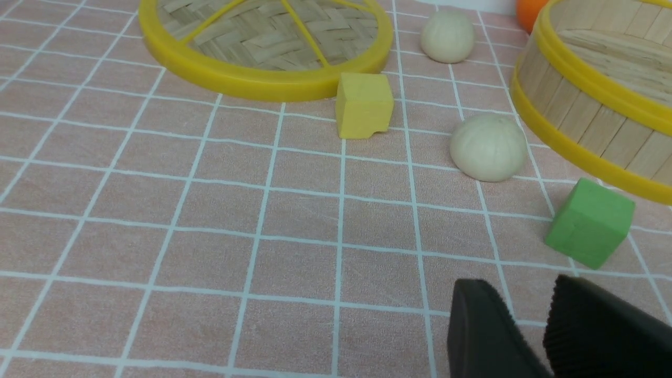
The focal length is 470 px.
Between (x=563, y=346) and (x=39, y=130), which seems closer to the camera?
(x=563, y=346)

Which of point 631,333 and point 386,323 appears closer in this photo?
point 631,333

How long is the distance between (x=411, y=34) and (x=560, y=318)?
0.41 m

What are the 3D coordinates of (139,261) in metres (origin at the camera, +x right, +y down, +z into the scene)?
(-0.106, 0.036, 0.255)

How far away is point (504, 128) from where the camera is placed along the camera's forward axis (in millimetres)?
330

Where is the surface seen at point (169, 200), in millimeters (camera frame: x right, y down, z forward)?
(-102, 4, 288)

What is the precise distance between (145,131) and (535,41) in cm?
31.1

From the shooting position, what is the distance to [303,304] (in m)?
0.25

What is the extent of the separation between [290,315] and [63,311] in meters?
0.11

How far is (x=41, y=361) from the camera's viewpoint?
0.21m

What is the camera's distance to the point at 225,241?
27.3cm

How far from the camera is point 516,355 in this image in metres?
0.09

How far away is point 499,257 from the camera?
29.3 centimetres

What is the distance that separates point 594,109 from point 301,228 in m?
0.23

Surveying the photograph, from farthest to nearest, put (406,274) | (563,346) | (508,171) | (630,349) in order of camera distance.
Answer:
(508,171), (406,274), (563,346), (630,349)

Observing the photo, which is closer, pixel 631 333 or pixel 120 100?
pixel 631 333

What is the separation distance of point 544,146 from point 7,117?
390 millimetres

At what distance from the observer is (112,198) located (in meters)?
0.28

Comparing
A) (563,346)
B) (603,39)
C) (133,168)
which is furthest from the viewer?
(603,39)

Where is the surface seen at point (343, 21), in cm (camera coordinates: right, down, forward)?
(0.5, -15.5, 42.4)

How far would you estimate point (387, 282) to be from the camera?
0.27m

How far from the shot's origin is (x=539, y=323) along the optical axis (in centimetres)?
26.3

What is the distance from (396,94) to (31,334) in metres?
0.30
